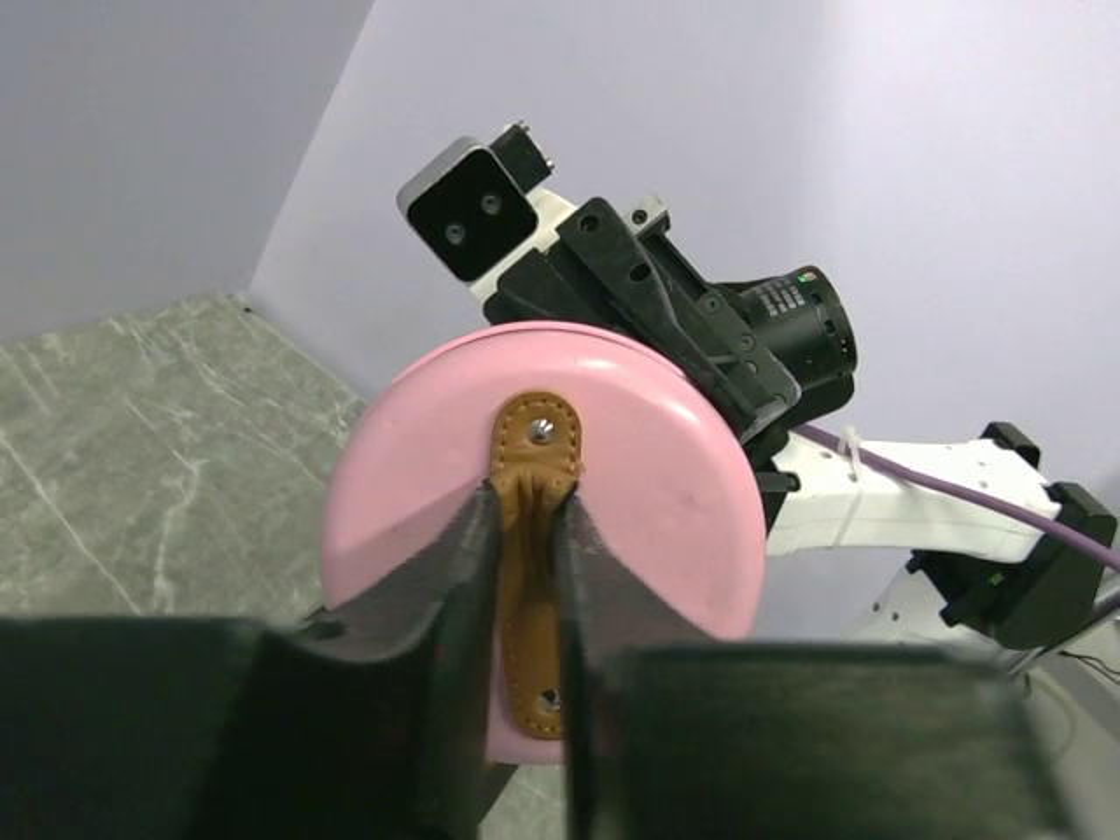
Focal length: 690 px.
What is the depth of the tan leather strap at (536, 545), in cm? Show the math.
Real span ≈ 7.0 cm
Edge pixels: (536, 392), (536, 737)
Span in pixels = 737 - 392 = 345 px
Distance = focal length × real span / span in pixels = 690 × 7.0 / 345 = 14.0 cm
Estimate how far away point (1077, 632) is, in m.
0.44
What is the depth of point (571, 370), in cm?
14.0
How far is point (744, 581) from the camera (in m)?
0.15
